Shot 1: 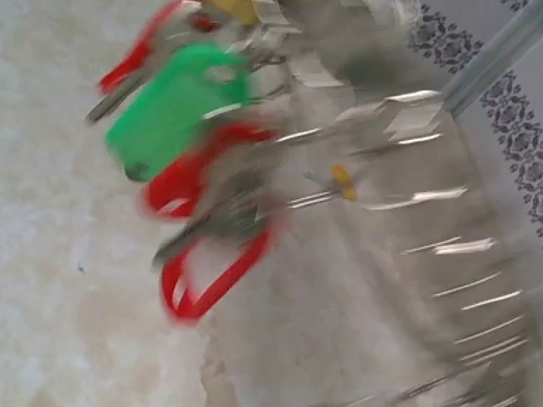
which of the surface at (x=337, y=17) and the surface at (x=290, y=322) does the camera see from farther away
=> the surface at (x=290, y=322)
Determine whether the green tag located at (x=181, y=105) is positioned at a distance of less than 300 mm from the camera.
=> yes
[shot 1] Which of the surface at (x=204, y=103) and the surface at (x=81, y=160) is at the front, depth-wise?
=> the surface at (x=204, y=103)
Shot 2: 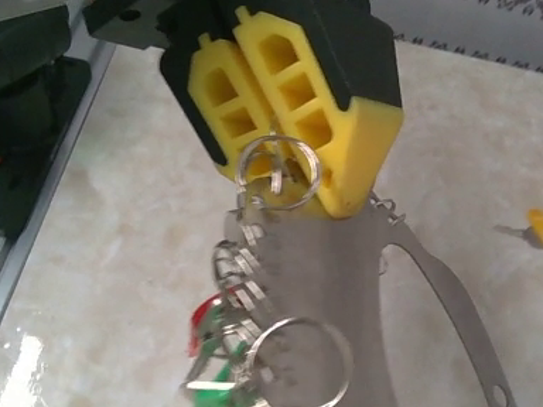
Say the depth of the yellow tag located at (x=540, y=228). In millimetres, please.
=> 509 mm
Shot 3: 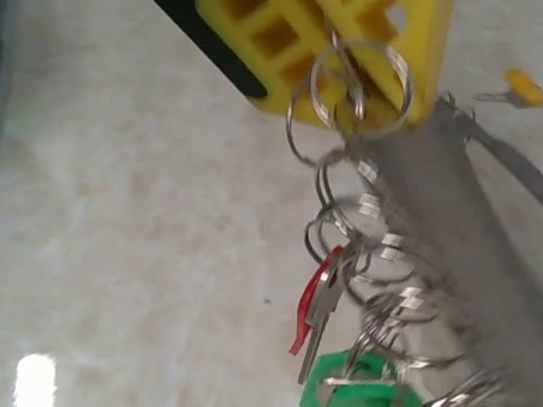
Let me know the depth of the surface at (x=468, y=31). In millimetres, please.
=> 540 mm
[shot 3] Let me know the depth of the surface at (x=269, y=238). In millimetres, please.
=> 393 mm
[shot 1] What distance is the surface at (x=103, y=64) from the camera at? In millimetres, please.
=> 539 mm
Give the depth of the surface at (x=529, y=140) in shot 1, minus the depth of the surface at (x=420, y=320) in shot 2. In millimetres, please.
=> 361 mm
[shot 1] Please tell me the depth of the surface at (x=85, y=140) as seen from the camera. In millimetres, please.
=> 473 mm
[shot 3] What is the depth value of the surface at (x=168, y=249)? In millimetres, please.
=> 386 mm
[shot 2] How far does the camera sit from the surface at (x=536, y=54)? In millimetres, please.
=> 732 mm
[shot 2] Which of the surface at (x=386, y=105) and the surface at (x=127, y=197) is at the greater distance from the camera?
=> the surface at (x=127, y=197)
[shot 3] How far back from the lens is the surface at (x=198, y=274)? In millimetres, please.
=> 375 mm
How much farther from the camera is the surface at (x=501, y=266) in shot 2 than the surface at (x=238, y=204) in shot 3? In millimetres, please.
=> 70 mm
